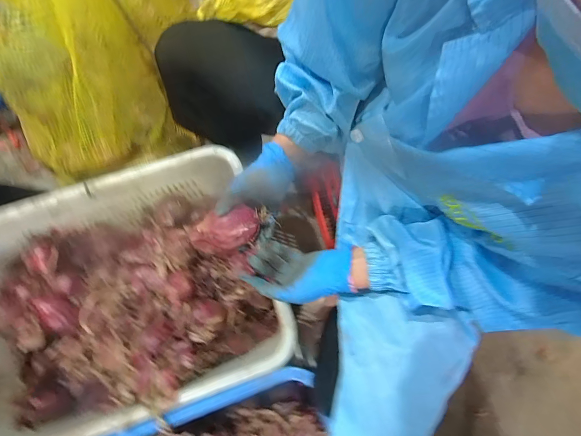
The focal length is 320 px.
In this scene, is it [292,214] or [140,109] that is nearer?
[140,109]

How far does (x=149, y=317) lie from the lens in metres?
0.624

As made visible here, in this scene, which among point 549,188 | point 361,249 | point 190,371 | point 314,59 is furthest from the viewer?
point 190,371

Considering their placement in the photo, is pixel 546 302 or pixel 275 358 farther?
pixel 275 358

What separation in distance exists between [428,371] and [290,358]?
0.220 metres

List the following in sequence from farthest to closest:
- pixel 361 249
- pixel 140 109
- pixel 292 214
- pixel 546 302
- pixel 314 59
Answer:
pixel 292 214, pixel 140 109, pixel 361 249, pixel 314 59, pixel 546 302

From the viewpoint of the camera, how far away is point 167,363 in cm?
58.1

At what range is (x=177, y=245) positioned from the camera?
2.245ft

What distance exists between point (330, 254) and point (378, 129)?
182 mm

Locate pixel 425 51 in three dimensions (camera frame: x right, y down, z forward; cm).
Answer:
(10.6, -13.1, 25.1)

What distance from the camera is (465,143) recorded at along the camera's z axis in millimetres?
261

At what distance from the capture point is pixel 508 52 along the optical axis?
0.188 meters

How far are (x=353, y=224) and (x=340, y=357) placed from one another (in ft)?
0.604

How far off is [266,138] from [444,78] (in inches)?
17.39

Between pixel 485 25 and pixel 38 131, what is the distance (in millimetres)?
773

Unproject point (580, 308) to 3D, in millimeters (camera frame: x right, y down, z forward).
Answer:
(259, 81, 286)

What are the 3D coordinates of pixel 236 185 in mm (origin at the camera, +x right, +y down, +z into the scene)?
(-79, -47, 466)

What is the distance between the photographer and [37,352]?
2.161 ft

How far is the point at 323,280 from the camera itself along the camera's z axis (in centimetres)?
43.6

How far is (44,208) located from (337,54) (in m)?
0.619

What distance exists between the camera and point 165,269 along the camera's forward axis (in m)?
0.656

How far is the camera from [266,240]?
50.0 centimetres

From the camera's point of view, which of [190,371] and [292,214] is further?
[292,214]
